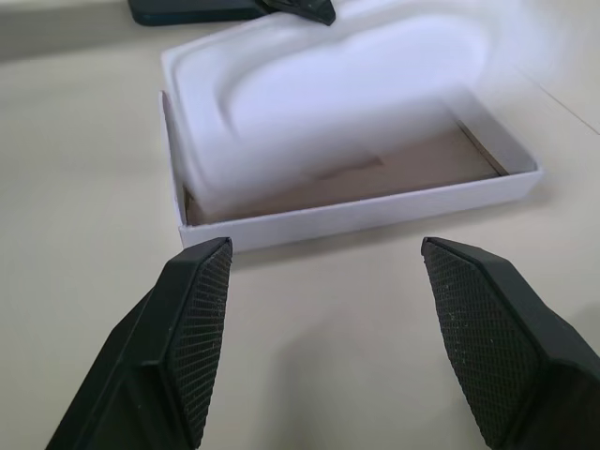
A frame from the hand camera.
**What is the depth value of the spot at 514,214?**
7.7 in.

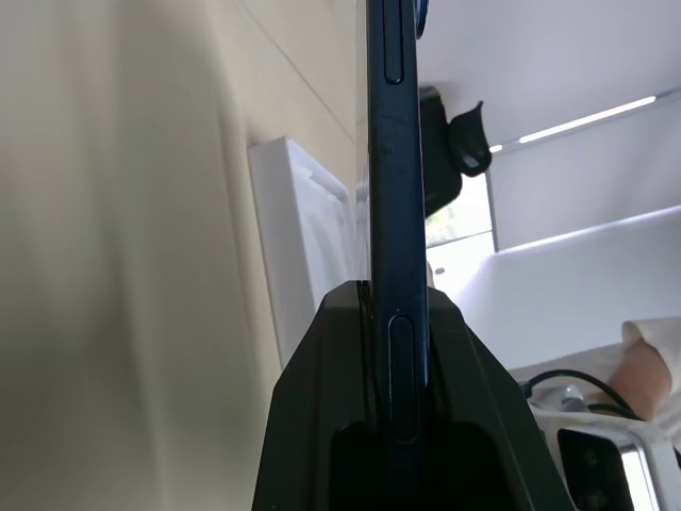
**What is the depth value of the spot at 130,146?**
5.7 in.

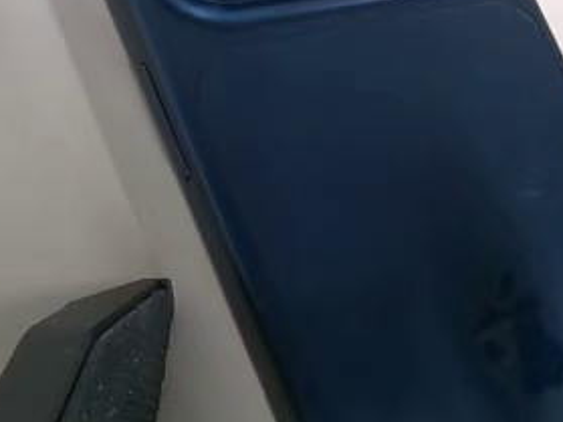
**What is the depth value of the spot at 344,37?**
4.7 in.

